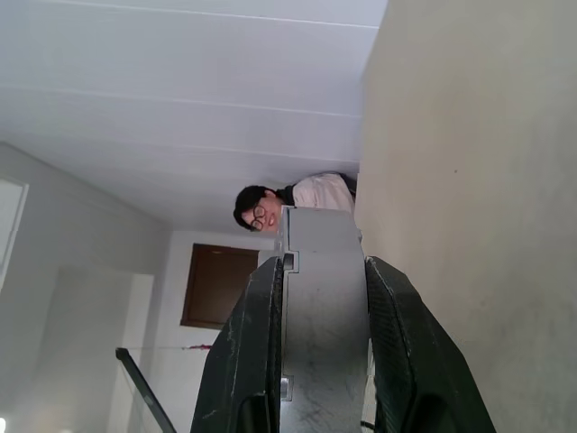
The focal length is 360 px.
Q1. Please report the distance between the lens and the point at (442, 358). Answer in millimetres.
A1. Its depth is about 66 mm.

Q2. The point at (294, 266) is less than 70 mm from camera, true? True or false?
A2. False.

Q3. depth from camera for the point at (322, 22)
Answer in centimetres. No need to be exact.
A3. Looks like 82 cm.

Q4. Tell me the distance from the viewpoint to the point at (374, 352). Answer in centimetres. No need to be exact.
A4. It's 8 cm away.

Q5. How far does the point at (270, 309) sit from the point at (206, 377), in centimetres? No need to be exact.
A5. Somewhere around 2 cm.

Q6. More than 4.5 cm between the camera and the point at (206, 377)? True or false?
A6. True.

